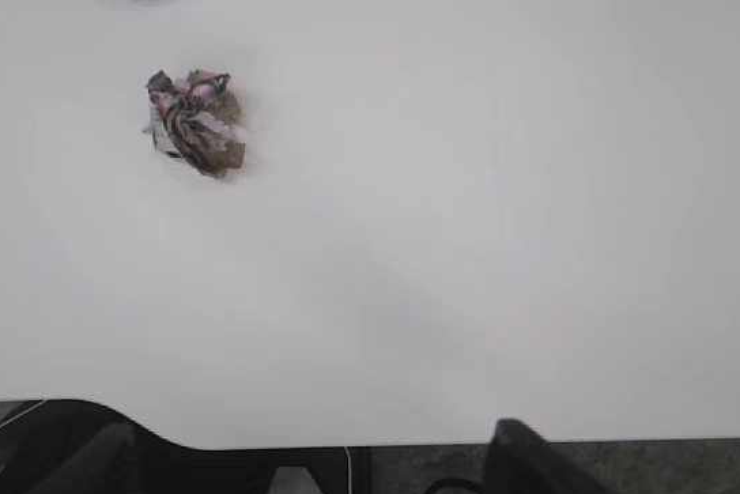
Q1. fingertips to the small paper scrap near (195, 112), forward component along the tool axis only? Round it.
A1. 17 cm

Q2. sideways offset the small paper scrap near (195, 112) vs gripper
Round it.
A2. 4 cm left

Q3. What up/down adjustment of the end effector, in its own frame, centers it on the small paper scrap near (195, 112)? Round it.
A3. 3 cm up

